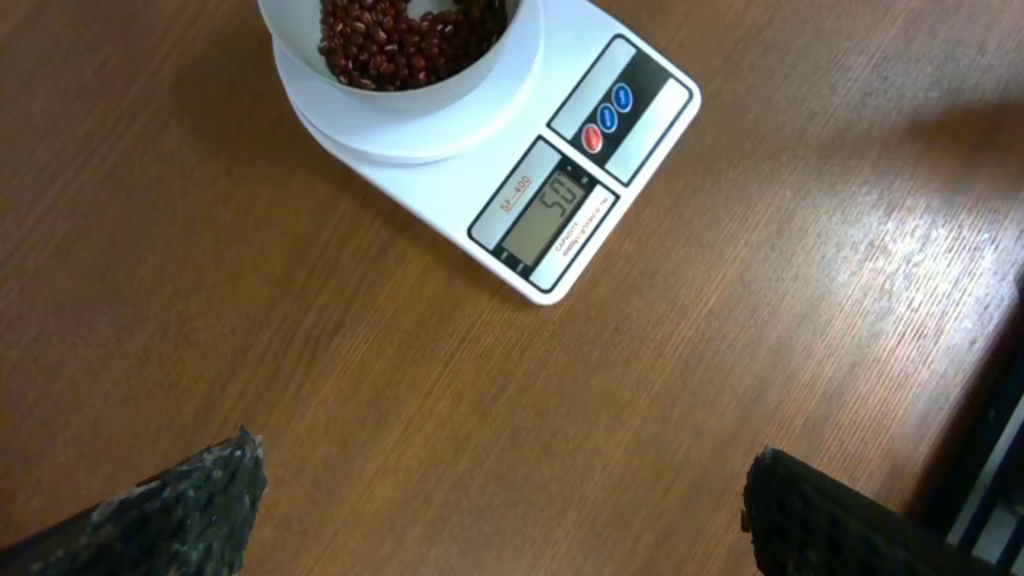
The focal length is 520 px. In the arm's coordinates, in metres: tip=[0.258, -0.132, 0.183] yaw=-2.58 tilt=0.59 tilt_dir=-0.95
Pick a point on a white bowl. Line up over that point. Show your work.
White bowl: at (285, 24)
Spot straight below the gripper: (525, 395)
Error right in the picture ≈ -0.109 m
Error up in the picture ≈ 0.170 m
Picture right, in the arm's axes = (cos(yaw), sin(yaw)) = (cos(-2.58), sin(-2.58)) = (-0.846, -0.533)
Picture up, in the arm's axes = (-sin(yaw), cos(yaw)) = (0.533, -0.846)
Move = error right * picture right + error up * picture up = -0.109 * (-0.846, -0.533) + 0.170 * (0.533, -0.846) = (0.183, -0.086) m
New position = tip + move = (0.258, -0.132) + (0.183, -0.086) = (0.441, -0.218) m
Length of the move = sqrt(0.183^2 + (-0.086)^2) = 0.202 m
Lined up before moving (within 0.02 m)? 0.202 >= 0.02, so no
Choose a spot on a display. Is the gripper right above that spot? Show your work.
Display: at (560, 199)
Spot straight below the gripper: (525, 395)
Error right in the picture ≈ 0.019 m
Error up in the picture ≈ 0.106 m
Picture right, in the arm's axes = (cos(yaw), sin(yaw)) = (cos(-2.58), sin(-2.58)) = (-0.846, -0.533)
Picture up, in the arm's axes = (-sin(yaw), cos(yaw)) = (0.533, -0.846)
Move = error right * picture right + error up * picture up = 0.019 * (-0.846, -0.533) + 0.106 * (0.533, -0.846) = (0.040, -0.100) m
New position = tip + move = (0.258, -0.132) + (0.040, -0.100) = (0.298, -0.232) m
Length of the move = sqrt(0.040^2 + (-0.100)^2) = 0.108 m
Lined up (within 0.02 m)? 0.108 >= 0.02, so no
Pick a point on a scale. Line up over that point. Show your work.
Scale: at (520, 168)
Spot straight below the gripper: (525, 395)
Error right in the picture ≈ -0.002 m
Error up in the picture ≈ 0.122 m
Picture right, in the arm's axes = (cos(yaw), sin(yaw)) = (cos(-2.58), sin(-2.58)) = (-0.846, -0.533)
Picture up, in the arm's axes = (-sin(yaw), cos(yaw)) = (0.533, -0.846)
Move = error right * picture right + error up * picture up = -0.002 * (-0.846, -0.533) + 0.122 * (0.533, -0.846) = (0.067, -0.102) m
New position = tip + move = (0.258, -0.132) + (0.067, -0.102) = (0.325, -0.234) m
Length of the move = sqrt(0.067^2 + (-0.102)^2) = 0.122 m
Lined up before moving (within 0.02 m)? 0.122 >= 0.02, so no
